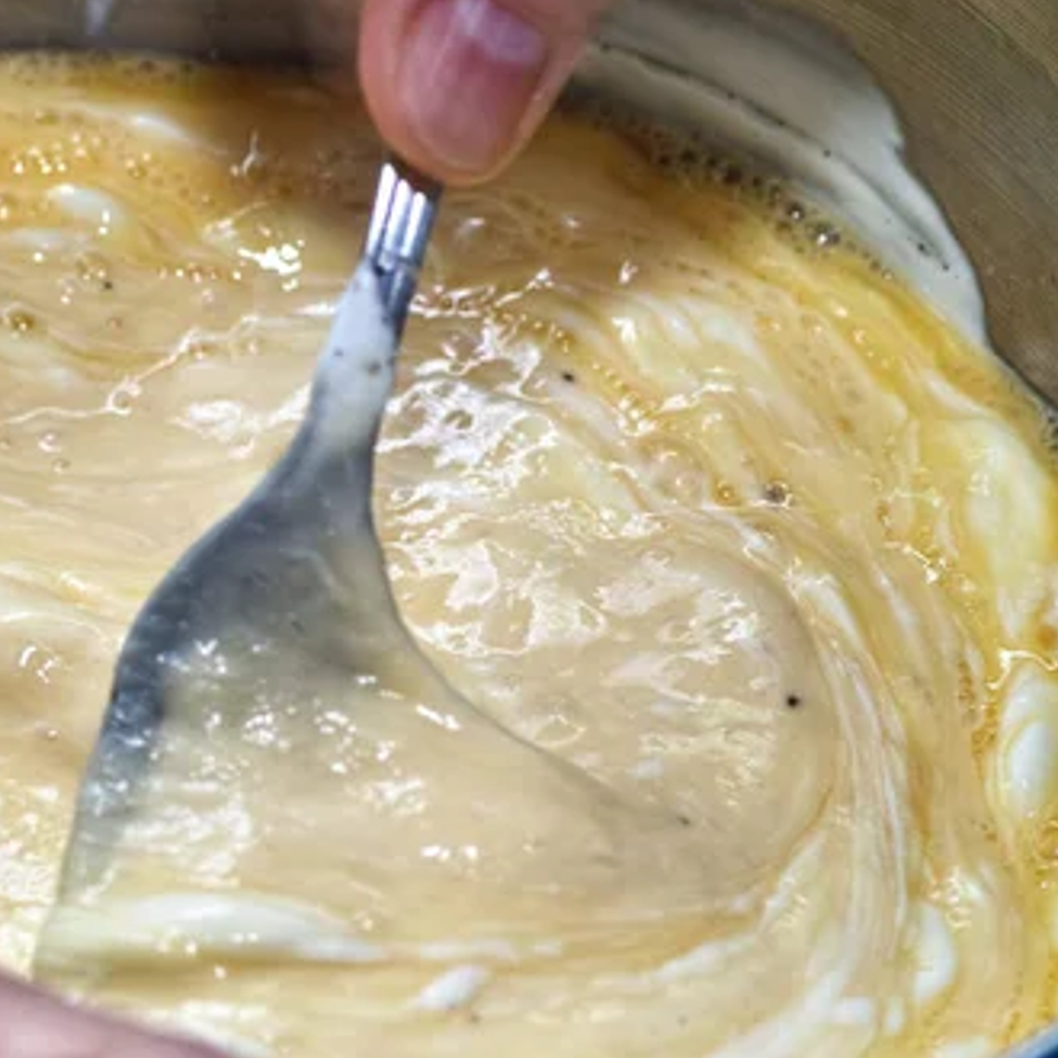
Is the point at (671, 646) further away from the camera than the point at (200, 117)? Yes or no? no
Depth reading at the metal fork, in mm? About 270 millimeters.
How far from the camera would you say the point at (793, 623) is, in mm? It's roughly 280 millimeters from the lens.
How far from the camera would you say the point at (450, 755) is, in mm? It's 260 millimeters away.
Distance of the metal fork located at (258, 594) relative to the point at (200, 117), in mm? About 77 millimeters apart.
